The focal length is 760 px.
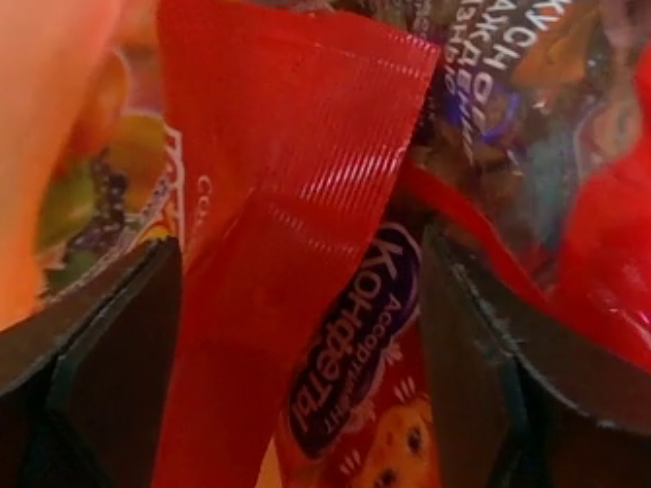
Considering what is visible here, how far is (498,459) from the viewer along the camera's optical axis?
0.256 ft

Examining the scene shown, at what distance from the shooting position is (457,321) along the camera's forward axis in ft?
0.34

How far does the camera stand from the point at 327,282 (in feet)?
0.50

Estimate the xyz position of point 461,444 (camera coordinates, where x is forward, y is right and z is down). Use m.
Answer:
(0.103, 0.018, 0.026)

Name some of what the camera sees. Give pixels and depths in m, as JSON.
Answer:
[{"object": "small red packet", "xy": [284, 140], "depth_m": 0.149}]

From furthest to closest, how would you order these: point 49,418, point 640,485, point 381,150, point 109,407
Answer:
point 381,150 → point 109,407 → point 49,418 → point 640,485

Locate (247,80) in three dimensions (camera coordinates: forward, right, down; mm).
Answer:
(152, -16, -33)

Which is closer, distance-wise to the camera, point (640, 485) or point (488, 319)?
point (640, 485)

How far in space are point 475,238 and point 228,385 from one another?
0.06m

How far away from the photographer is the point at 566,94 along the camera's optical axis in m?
0.13

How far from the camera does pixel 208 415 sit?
0.543 feet

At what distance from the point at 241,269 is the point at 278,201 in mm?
16

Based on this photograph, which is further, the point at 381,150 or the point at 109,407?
the point at 381,150

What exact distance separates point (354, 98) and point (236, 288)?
0.05 m

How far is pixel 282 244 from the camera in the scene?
0.15 metres

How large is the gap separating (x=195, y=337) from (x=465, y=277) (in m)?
0.07

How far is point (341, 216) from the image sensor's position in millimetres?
149

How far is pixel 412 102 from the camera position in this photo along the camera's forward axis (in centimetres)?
14.2
